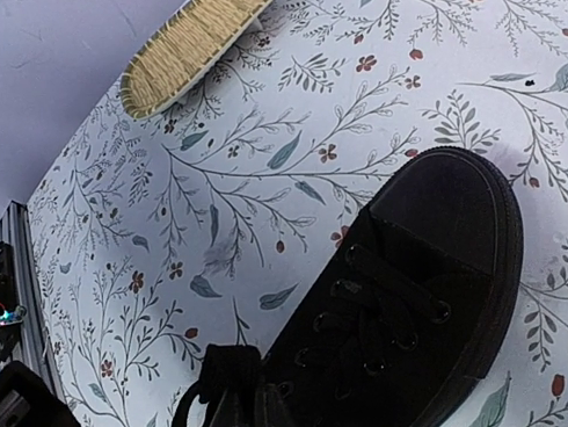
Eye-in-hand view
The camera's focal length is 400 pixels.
Using clock directions with 12 straight ahead, is the shoe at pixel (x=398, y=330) nearer 3 o'clock or 9 o'clock for someone behind the camera facing the same way? Format: JSON
Answer: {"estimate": "3 o'clock"}
If this image were rotated 180 degrees, which side of the gripper would the shoe be on, left or right? Format: JSON
Answer: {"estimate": "left"}
